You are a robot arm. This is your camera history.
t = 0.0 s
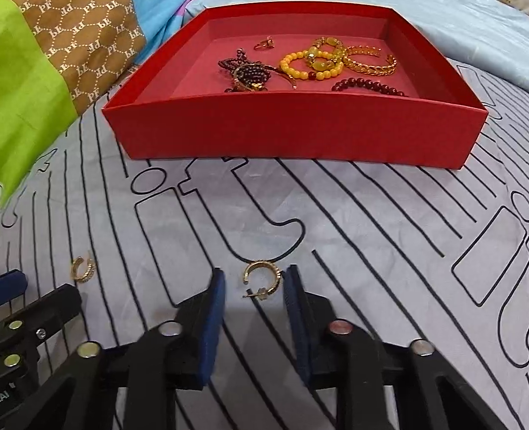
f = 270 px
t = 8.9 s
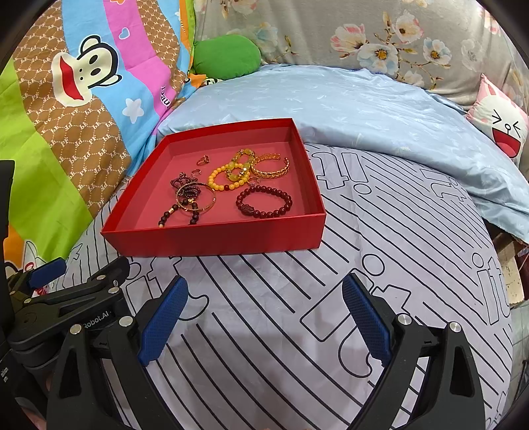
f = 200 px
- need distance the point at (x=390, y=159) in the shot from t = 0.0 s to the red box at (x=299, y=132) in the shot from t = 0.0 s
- ~6 cm
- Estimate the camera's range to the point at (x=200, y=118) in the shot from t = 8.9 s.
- ~40 cm
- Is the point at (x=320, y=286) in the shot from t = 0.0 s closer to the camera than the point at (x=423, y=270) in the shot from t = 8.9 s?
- yes
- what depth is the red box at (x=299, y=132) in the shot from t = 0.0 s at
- ~15 cm
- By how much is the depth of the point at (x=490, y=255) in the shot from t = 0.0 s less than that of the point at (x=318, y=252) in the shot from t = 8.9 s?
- 8 cm
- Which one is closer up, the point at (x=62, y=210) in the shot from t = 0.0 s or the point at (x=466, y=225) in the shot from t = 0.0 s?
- the point at (x=466, y=225) in the shot from t = 0.0 s
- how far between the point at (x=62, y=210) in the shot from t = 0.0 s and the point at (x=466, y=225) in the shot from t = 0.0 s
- ~28 cm
